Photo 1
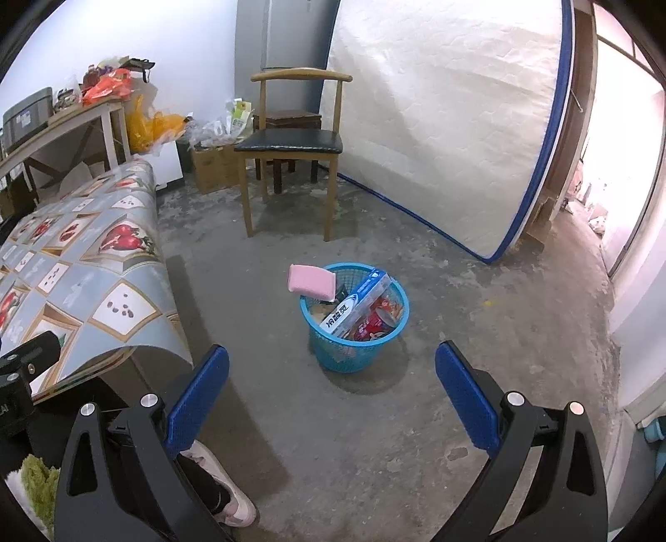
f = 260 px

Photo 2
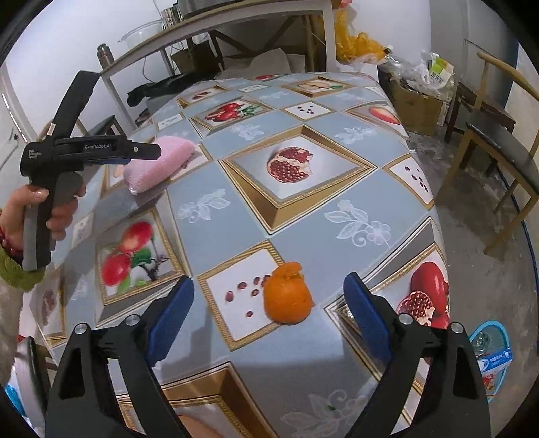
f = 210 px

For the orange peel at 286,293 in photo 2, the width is 3.0 cm.
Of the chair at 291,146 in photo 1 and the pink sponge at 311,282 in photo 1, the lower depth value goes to the pink sponge.
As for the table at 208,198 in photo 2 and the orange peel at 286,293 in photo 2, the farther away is the table.
